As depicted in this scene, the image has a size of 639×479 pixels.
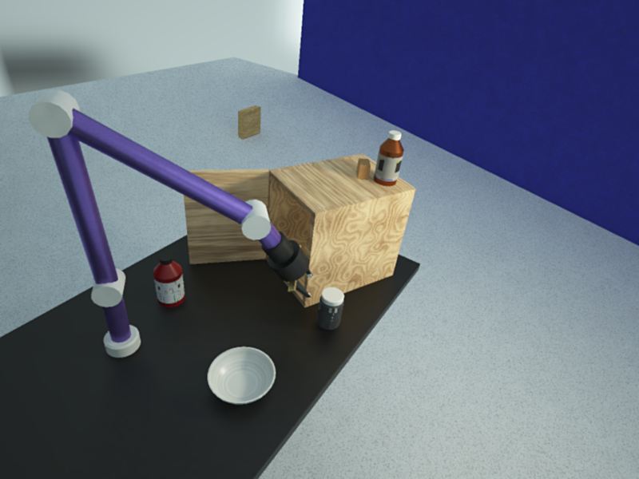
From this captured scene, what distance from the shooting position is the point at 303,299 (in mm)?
1114

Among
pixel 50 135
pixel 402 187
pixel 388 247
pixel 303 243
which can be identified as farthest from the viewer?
pixel 303 243

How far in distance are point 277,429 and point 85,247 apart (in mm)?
510

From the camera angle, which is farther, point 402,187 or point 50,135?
point 402,187

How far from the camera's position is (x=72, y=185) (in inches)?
27.18

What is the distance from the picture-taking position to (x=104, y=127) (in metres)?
0.66

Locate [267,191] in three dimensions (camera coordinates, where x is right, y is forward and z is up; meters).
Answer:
(-0.141, 1.134, 0.130)

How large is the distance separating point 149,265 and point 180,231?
151.8 centimetres

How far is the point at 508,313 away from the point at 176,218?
7.045 ft

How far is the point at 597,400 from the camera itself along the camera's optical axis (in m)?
1.92

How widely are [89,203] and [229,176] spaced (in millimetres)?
408

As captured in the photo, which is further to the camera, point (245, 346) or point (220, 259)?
point (220, 259)

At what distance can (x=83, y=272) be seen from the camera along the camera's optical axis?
2252 millimetres

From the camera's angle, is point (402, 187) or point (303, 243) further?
point (303, 243)

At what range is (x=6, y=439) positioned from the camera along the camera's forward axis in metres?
0.76

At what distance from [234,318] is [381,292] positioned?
1.394ft

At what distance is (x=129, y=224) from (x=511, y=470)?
244.0 centimetres

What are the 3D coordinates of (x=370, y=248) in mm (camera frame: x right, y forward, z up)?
(139, 1135, -25)

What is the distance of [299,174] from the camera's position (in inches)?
43.34

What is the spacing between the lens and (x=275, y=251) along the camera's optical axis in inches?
33.24

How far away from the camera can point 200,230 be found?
1.15m

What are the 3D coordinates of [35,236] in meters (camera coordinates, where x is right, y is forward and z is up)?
(-1.690, 2.458, 0.017)

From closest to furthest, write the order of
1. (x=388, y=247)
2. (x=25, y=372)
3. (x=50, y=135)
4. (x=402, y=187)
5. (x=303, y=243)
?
(x=50, y=135), (x=25, y=372), (x=402, y=187), (x=388, y=247), (x=303, y=243)
